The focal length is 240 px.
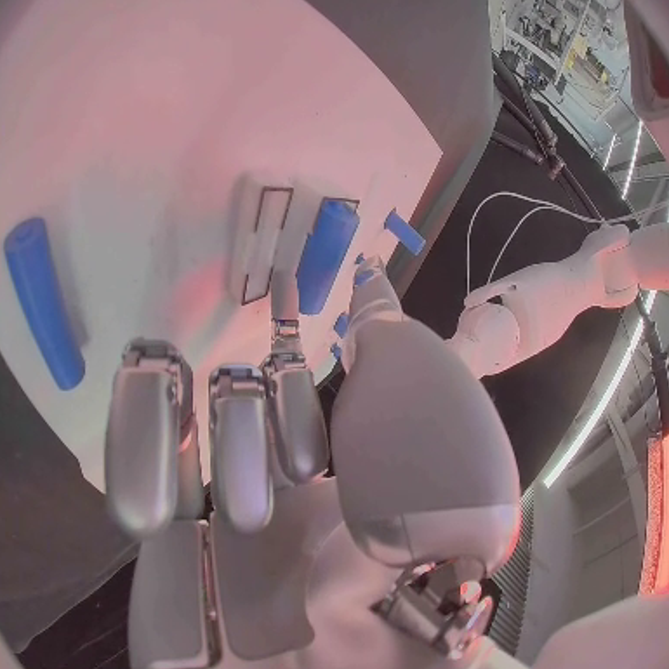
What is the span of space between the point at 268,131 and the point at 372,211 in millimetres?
136

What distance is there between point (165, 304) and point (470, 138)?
486 millimetres

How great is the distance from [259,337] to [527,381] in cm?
96.3

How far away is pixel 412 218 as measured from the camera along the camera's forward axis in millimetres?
321

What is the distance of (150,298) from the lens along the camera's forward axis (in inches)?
3.28

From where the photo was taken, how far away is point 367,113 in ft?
0.401

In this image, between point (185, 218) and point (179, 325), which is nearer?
point (185, 218)

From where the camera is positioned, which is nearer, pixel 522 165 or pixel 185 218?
pixel 185 218

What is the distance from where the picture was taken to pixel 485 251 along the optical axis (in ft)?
1.934

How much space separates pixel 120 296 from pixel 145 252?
0.018 meters

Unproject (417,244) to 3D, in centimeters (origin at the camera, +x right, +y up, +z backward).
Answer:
(8.1, 7.1, -21.5)

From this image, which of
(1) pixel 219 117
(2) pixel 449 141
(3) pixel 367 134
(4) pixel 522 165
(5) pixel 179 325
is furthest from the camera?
(4) pixel 522 165

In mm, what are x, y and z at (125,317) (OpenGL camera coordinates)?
(-88, 7, -77)

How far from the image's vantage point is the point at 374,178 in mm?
173

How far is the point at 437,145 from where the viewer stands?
0.235 m

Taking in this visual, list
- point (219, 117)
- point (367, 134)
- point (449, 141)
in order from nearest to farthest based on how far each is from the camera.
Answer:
point (219, 117), point (367, 134), point (449, 141)

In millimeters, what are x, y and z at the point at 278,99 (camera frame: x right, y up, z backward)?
(-23, 78, -78)

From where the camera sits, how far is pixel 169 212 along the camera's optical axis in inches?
2.82

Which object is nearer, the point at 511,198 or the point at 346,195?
the point at 346,195

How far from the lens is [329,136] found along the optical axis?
113mm

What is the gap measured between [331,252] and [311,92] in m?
0.070

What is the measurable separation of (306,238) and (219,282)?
0.052m

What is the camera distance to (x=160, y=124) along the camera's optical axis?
0.051 m
